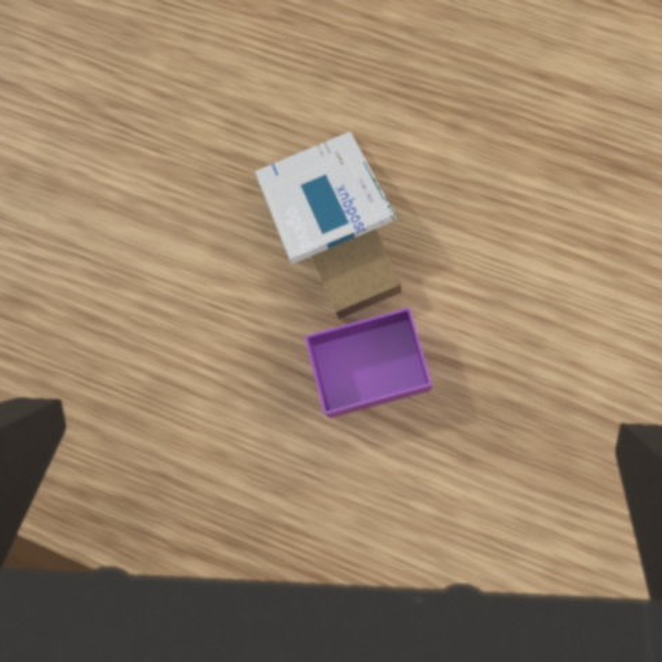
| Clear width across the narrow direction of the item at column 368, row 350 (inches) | 1.9 inches |
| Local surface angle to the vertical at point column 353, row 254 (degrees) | 90 deg |
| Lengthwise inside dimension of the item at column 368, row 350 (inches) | 2.5 inches |
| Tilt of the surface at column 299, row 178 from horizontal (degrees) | 22 deg |
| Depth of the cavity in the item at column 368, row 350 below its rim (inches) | 1.0 inches |
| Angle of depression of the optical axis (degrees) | 76 deg |
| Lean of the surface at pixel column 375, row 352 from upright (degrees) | 90 deg |
